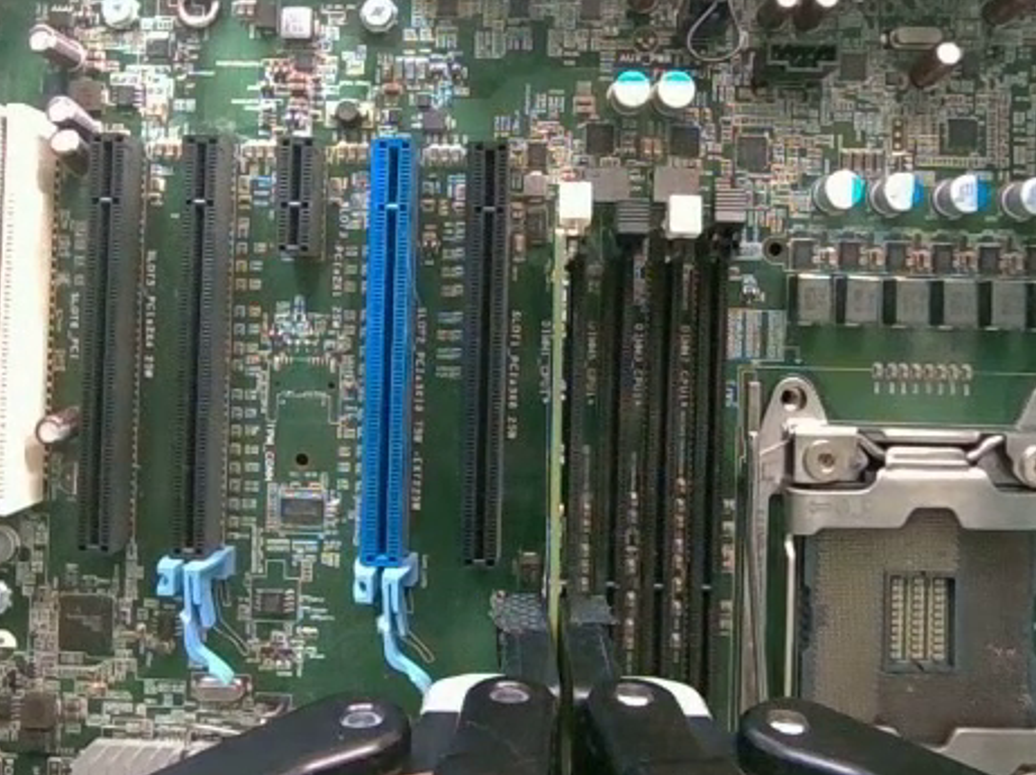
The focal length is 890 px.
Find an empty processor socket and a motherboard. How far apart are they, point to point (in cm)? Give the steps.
Empty processor socket: pixel (915, 607), depth: about 18.9 cm
Motherboard: pixel (311, 488), depth: about 19.5 cm
Difference in the image plane: about 13.4 cm
Depth difference = 19.5 - 18.9 = 0.6 cm
Distance = sqrt(difference in the image plane^2 + depth difference^2) = sqrt(13.4^2 + 0.6^2) = 13.4 cm
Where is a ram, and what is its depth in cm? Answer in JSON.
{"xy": [567, 421], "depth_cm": 19.2}
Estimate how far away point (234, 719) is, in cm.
19.4
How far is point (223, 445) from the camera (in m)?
0.195
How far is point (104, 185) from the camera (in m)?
0.191
